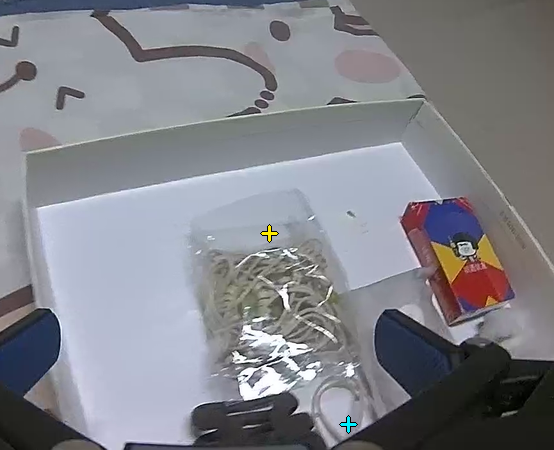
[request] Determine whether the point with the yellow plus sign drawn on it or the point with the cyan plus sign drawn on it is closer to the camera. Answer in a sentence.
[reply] The nearer one is the point with the cyan plus sign drawn on it.
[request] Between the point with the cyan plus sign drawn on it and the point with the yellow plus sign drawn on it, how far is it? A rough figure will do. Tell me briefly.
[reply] Best guess: 13cm.
